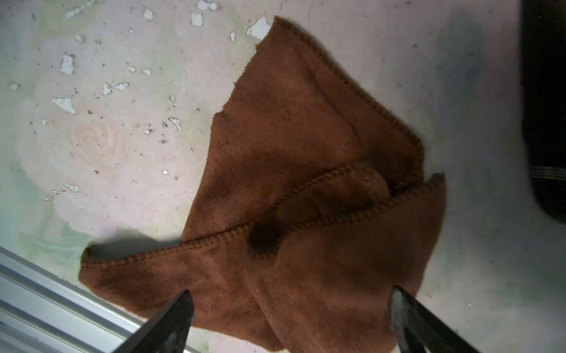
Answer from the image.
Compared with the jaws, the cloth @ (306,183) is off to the right.
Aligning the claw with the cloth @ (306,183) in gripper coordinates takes 0.01 m to the right and 0.03 m up.
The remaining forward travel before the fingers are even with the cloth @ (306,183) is 0.06 m.
